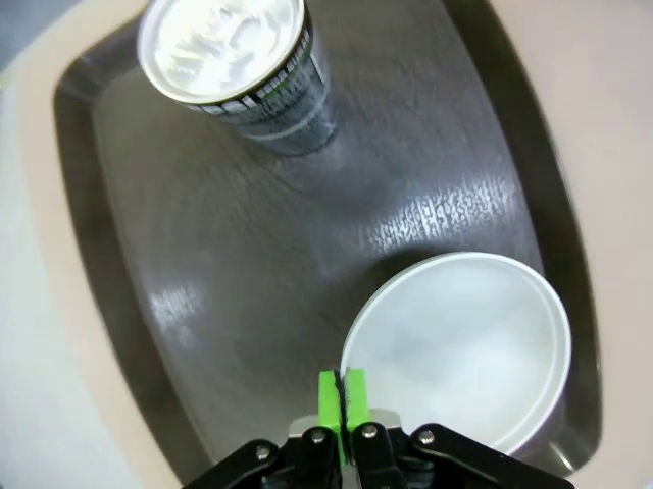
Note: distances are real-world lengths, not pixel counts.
| range pixel [257, 224] to pixel [296, 444] | 122 millimeters |
| measured distance pixel [525, 384] to pixel [86, 397] | 291 millimeters |
| pixel [478, 66] / pixel [161, 463] distance | 332 millimeters |
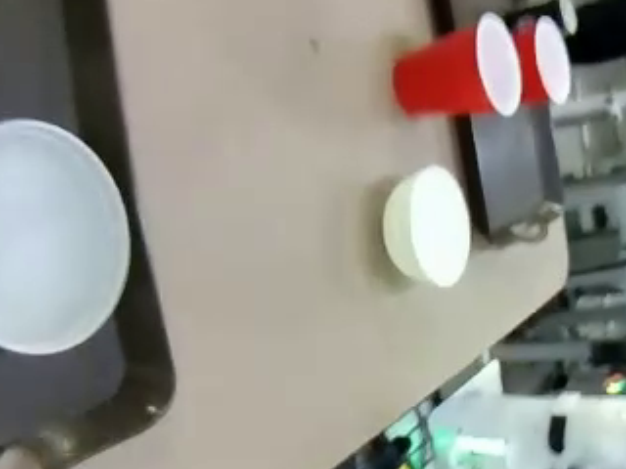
| range pixel [49, 151] to pixel [251, 370] | 248 millimeters |
| measured distance pixel [501, 292] to pixel [130, 79] | 611 millimeters |
| pixel [447, 428] / pixel [98, 229] distance | 757 millimeters |
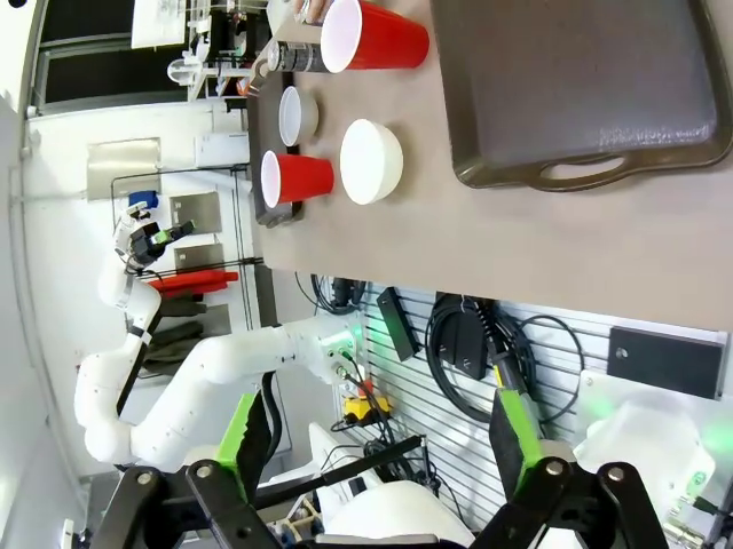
| range pixel [143, 525] to pixel [192, 93] | 3608 millimeters |
| measured distance pixel [576, 323] to pixel [135, 294] | 1000 millimeters |
| pixel [93, 153] / pixel [56, 106] distance | 828 millimeters |
